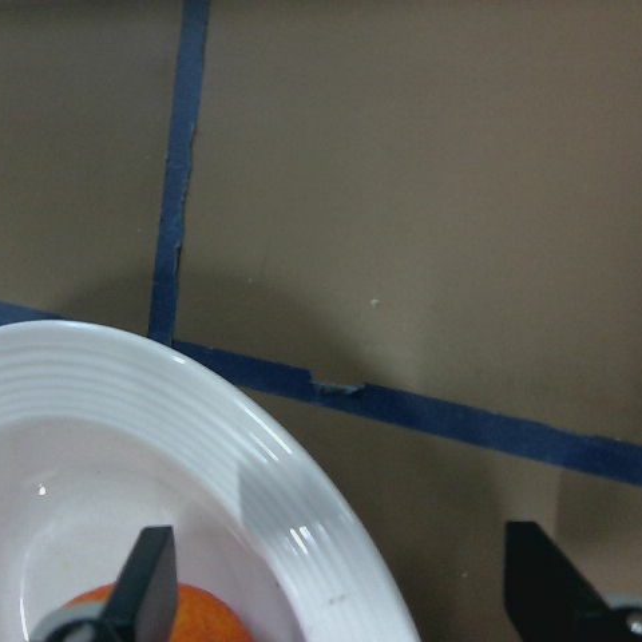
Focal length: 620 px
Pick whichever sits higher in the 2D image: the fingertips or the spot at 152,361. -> The spot at 152,361
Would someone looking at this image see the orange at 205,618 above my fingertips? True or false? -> False
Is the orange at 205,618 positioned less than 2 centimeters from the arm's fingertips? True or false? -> False
